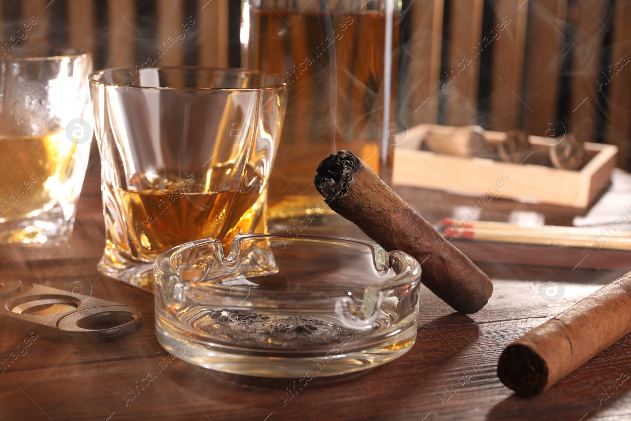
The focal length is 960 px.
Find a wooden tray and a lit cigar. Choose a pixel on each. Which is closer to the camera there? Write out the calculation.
Wooden tray: pixel (500, 171), depth ≈ 63.5 cm
Lit cigar: pixel (401, 230), depth ≈ 39.8 cm
Compare the depths: 39.8 < 63.5
Answer: lit cigar
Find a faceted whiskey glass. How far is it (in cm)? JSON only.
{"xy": [182, 158], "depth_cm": 44.5}
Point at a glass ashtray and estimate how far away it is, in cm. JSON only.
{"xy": [286, 304], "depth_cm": 35.2}
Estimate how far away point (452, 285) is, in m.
0.41
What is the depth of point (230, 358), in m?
0.36
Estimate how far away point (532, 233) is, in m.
0.51
